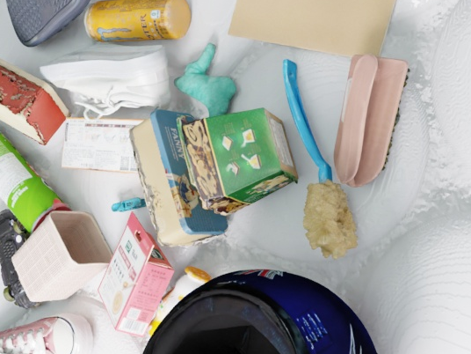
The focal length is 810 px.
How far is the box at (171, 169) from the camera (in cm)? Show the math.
Edges: (153, 111), (196, 242)
True span across the view ~ 17.7 cm
Span in the image = sqrt((196 - 153)**2 + (242 - 111)**2) = 138 px
Distance = focal length * true span / span in the image = 810 * 17.7 / 138 = 103.9 cm
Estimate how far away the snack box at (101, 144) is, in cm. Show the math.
Edges: (62, 145), (132, 145)
True span across the view ~ 9.9 cm
Span in the image = 132 - 62 = 70 px
Distance = focal length * true span / span in the image = 810 * 9.9 / 70 = 114.6 cm
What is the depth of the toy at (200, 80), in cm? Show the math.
Edges: (185, 67), (229, 109)
True span across the view ~ 7.9 cm
Span in the image = sqrt((229 - 185)**2 + (109 - 67)**2) = 61 px
Distance = focal length * true span / span in the image = 810 * 7.9 / 61 = 104.9 cm
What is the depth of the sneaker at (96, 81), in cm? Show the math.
Edges: (41, 74), (165, 50)
True span across the view ~ 17.5 cm
Span in the image = sqrt((165 - 41)**2 + (74 - 50)**2) = 126 px
Distance = focal length * true span / span in the image = 810 * 17.5 / 126 = 112.5 cm
